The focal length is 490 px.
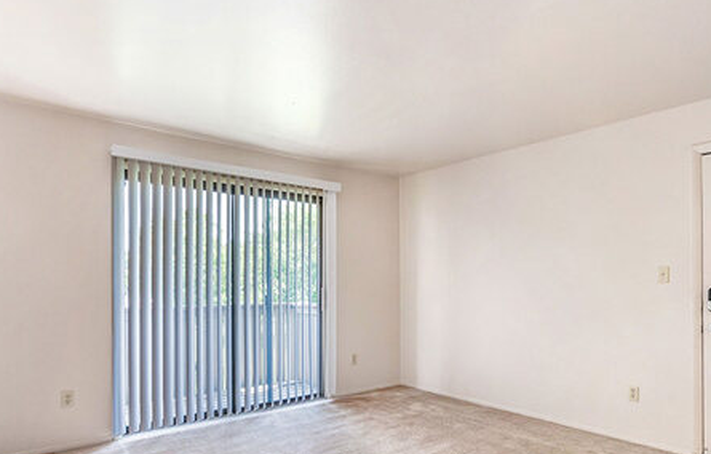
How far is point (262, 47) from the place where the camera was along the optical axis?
2744 millimetres

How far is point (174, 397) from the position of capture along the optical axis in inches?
162

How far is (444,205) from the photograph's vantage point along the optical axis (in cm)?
532

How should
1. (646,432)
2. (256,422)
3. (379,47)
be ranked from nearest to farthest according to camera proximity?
(379,47) → (646,432) → (256,422)

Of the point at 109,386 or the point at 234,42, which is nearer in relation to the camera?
the point at 234,42

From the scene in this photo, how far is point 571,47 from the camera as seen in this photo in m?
2.60

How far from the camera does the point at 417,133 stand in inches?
166

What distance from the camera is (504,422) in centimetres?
407

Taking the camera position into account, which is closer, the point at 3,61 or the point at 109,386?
the point at 3,61

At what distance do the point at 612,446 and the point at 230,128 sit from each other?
3.91 metres

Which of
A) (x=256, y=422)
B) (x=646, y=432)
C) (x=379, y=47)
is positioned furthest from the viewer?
(x=256, y=422)

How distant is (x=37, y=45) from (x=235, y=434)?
9.72ft

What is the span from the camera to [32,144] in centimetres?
375

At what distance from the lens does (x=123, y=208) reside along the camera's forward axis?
4058mm

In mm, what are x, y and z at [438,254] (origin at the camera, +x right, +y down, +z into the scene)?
(941, 319, 5371)

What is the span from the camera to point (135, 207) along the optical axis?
4073 millimetres

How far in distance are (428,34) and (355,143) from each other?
6.74 ft

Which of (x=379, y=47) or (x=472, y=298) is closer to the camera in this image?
(x=379, y=47)

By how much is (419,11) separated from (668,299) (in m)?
2.72

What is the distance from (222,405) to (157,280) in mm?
1269

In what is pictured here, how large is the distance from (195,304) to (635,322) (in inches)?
141

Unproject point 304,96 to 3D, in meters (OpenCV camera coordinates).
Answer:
(-0.33, -0.88, 3.44)

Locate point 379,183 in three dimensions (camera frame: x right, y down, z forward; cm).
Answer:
(30, -50, 575)
